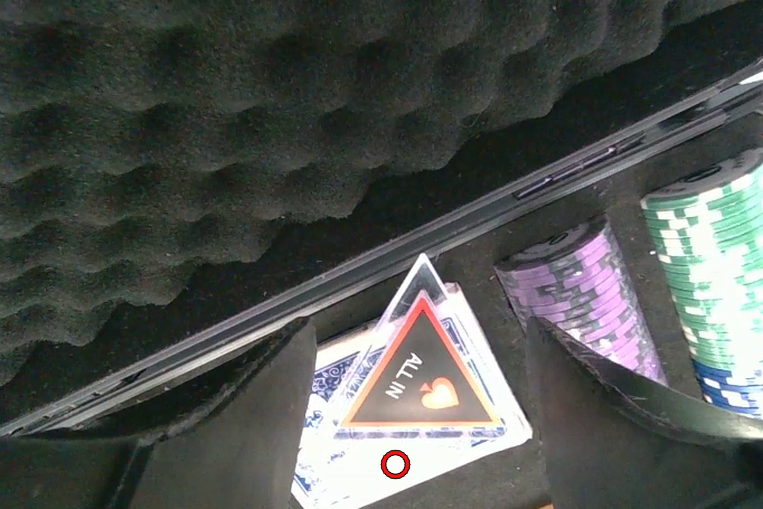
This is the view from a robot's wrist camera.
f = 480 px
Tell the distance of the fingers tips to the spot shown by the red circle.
6.1 cm.
